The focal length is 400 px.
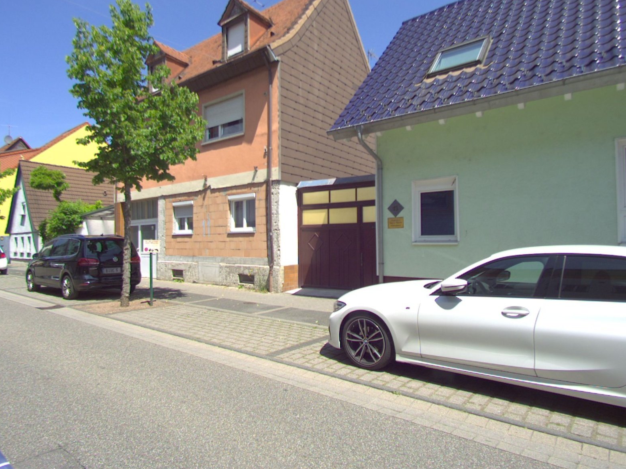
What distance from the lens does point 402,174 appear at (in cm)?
948

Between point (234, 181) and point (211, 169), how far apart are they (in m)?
1.24

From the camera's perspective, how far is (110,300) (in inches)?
396

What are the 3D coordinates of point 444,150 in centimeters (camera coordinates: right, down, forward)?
(284, -178, 891)

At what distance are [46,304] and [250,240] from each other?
5.66 m

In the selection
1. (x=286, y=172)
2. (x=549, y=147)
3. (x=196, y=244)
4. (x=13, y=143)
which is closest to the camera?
(x=549, y=147)

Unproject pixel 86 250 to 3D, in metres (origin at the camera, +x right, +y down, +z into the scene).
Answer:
(-5.94, 0.39, 10.11)

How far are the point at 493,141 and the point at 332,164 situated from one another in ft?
21.4

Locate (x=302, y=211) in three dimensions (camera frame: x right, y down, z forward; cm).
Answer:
(-33, -70, 1240)

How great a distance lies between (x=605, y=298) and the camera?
11.2 ft

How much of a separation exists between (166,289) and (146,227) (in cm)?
749

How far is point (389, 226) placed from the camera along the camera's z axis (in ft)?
31.6

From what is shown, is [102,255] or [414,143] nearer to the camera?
[414,143]

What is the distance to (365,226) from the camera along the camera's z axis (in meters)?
11.2

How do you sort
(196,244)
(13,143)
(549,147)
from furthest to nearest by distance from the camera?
(13,143)
(196,244)
(549,147)

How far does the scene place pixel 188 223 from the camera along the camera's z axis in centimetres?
1477

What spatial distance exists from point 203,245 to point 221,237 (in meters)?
0.96

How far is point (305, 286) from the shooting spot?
41.1 feet

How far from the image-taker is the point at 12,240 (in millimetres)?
26977

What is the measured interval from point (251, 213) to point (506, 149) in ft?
25.0

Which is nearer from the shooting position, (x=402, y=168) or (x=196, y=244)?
(x=402, y=168)

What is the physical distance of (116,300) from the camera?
10.1 metres

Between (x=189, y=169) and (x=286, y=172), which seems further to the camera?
(x=189, y=169)
